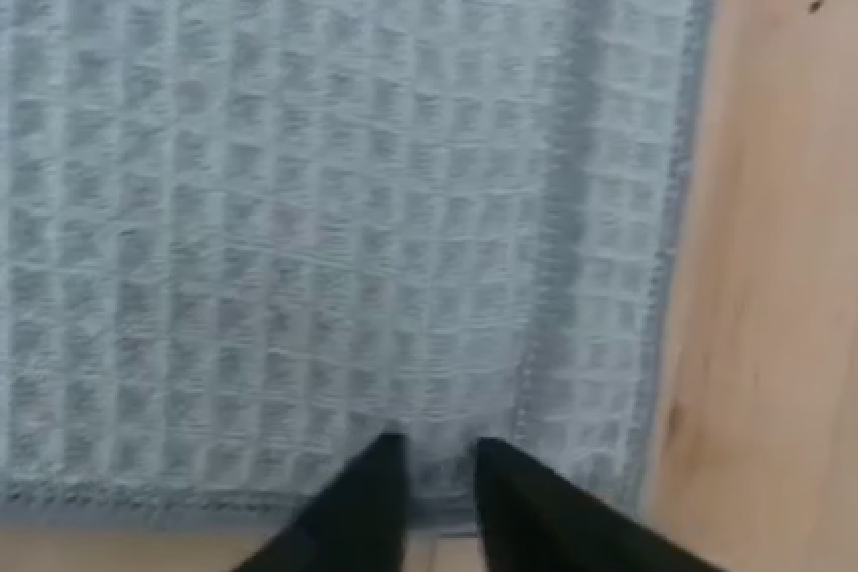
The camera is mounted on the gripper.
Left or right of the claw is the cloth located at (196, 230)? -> Should be left.
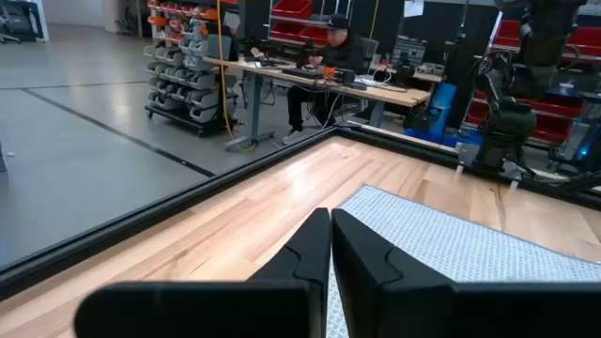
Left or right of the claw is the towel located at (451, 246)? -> Should be right.
